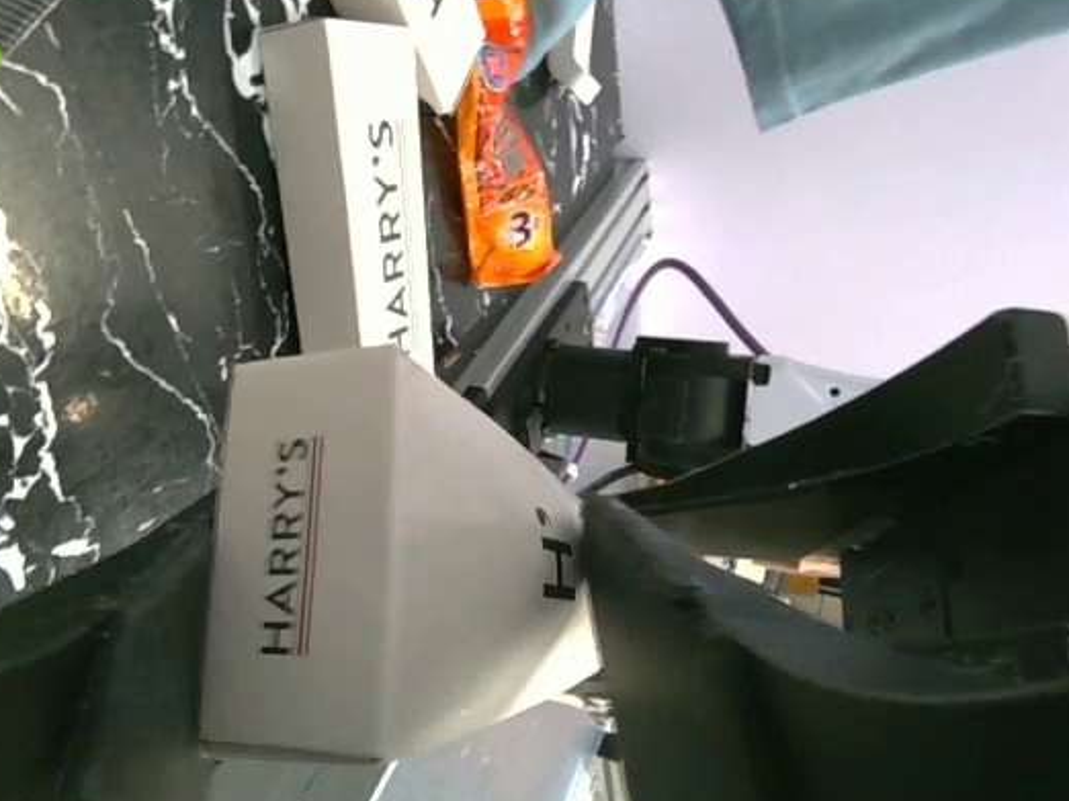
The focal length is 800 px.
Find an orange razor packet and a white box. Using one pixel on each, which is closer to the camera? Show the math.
Orange razor packet: at (502, 173), depth ≈ 43.6 cm
White box: at (398, 597), depth ≈ 10.4 cm
Compare the depths: 10.4 < 43.6
Closer to the camera: white box
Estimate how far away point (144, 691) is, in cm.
9.1
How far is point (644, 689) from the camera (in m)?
0.110
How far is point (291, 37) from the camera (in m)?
0.283
